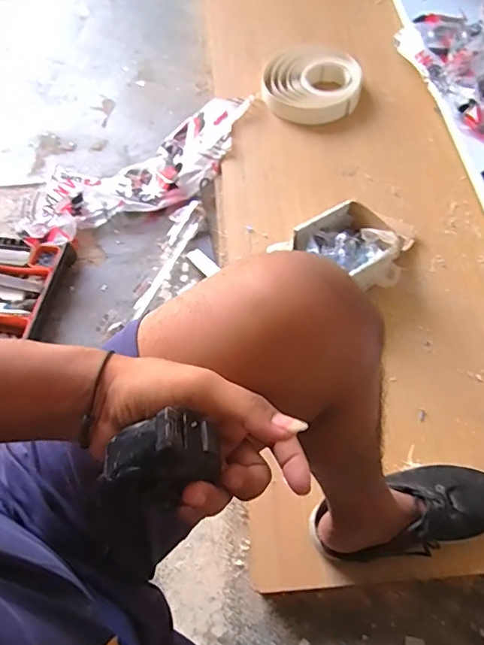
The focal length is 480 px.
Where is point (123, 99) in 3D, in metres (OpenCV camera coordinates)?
(-0.306, -0.577, 1.253)

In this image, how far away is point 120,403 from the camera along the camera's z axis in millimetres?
274

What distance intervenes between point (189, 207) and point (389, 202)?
0.404 meters

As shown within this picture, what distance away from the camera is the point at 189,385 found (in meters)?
0.264

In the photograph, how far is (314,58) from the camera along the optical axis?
111.0 cm

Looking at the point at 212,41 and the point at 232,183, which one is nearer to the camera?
the point at 232,183

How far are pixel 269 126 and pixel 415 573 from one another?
2.910 feet

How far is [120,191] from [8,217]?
25.1 centimetres

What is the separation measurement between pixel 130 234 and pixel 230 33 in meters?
0.638

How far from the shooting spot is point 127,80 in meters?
1.278

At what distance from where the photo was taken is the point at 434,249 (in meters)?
0.887

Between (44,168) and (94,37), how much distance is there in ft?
1.697

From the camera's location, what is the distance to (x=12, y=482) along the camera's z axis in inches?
15.17

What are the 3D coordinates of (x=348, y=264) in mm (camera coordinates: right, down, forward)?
(177, -97, 805)

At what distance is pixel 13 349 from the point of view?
0.911 ft

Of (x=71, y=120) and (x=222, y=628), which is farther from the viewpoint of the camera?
(x=71, y=120)

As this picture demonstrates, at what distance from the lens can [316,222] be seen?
2.740 ft

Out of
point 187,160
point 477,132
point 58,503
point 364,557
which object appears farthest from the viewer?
point 187,160

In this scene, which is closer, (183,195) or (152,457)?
(152,457)

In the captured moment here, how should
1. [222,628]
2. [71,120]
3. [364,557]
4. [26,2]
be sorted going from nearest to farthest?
[364,557], [222,628], [71,120], [26,2]

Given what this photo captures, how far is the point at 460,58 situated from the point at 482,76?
0.230 feet

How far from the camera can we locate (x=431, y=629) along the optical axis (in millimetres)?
671

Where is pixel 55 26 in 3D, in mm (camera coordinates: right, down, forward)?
(-533, -848, 1388)
